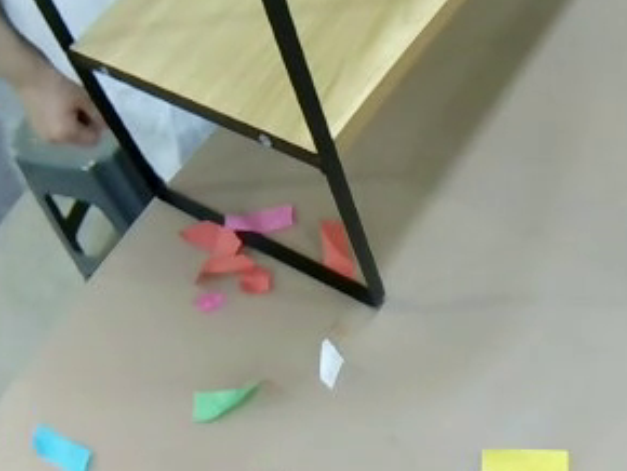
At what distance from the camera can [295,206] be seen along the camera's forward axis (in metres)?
0.566

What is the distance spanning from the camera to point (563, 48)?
586mm

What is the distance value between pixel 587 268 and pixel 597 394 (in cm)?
8.7

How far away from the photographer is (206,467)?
18.76 inches

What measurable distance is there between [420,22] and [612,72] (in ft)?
0.762

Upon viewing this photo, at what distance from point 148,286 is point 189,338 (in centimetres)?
5.7

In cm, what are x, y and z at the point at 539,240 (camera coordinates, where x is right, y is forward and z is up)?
(14.8, 50.3, -0.3)

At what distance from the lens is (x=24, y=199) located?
186.2 cm

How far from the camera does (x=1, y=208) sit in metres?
1.873

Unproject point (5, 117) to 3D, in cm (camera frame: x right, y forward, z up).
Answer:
(-85.2, 203.6, 31.8)

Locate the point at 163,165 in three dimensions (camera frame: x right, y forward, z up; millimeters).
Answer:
(-163, 835, 75)

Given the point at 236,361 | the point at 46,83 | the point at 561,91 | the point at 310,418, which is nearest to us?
the point at 310,418

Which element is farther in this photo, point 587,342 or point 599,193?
point 599,193

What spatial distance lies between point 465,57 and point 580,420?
12.03 inches

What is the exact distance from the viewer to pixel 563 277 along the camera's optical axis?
1.590 ft

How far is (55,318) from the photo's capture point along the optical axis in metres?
1.662

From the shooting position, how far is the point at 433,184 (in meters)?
0.547

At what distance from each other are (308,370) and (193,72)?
19.8 cm

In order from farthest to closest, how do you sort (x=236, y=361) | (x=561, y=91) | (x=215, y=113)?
(x=561, y=91), (x=236, y=361), (x=215, y=113)

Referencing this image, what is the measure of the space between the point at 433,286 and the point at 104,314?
23.7 cm

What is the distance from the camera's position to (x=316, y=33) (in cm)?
42.0

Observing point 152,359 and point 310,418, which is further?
point 152,359

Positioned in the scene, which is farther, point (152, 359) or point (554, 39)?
point (554, 39)
